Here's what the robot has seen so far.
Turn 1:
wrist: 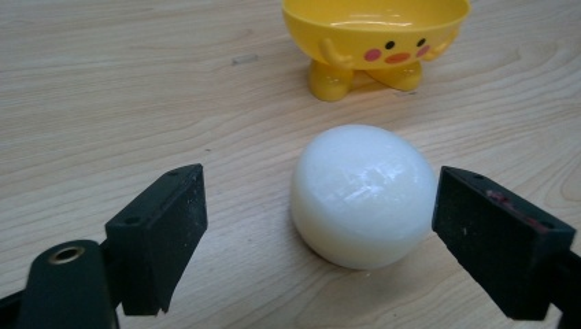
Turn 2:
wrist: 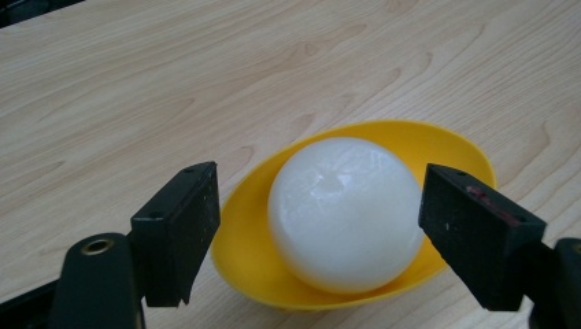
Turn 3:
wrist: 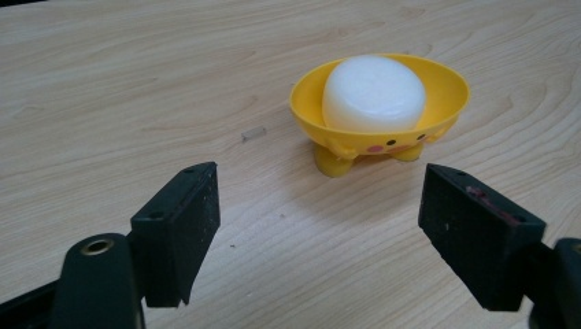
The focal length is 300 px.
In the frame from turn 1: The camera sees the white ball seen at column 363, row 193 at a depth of 11.8 centimeters.
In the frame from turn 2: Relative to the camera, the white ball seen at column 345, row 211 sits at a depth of 11.5 centimeters.
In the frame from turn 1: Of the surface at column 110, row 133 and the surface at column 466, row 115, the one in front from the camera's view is the surface at column 110, row 133.
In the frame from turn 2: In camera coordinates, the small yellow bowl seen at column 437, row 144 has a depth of 14.5 centimeters.
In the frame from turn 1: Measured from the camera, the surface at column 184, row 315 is 12.3 centimeters away.
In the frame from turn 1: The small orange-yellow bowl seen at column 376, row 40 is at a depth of 16.6 centimeters.
